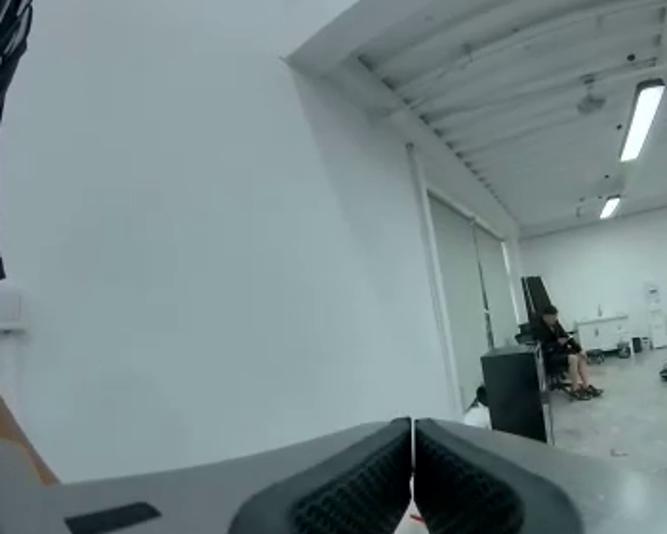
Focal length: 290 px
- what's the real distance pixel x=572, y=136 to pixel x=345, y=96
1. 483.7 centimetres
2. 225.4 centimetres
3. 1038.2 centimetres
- 2. 225.4 centimetres
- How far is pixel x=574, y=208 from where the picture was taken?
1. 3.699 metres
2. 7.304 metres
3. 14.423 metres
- 1. 3.699 metres
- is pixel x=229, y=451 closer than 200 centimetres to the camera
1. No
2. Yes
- 2. Yes
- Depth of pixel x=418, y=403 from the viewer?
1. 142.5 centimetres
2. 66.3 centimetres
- 1. 142.5 centimetres
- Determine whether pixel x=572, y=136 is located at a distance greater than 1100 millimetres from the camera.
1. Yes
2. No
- 1. Yes
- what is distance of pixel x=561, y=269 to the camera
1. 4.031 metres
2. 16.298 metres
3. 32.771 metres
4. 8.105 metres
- 1. 4.031 metres
